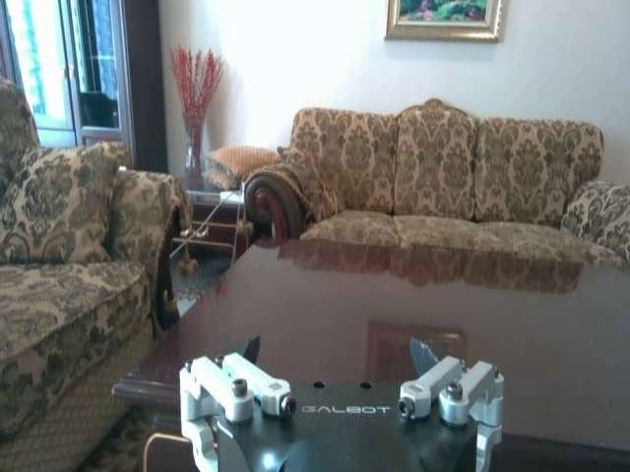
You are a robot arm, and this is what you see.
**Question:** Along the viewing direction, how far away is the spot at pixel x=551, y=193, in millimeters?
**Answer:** Close to 2079 millimeters.

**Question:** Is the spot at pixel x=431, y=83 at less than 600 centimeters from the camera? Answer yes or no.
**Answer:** Yes.

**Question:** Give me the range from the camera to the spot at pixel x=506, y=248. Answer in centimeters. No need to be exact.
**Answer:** Around 164 centimeters.

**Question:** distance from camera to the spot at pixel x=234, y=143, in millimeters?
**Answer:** Approximately 2701 millimeters.

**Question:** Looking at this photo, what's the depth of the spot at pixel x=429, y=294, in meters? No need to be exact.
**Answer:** 0.94 meters, roughly.

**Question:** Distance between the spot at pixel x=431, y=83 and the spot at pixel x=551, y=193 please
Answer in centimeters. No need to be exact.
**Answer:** It's about 100 centimeters.

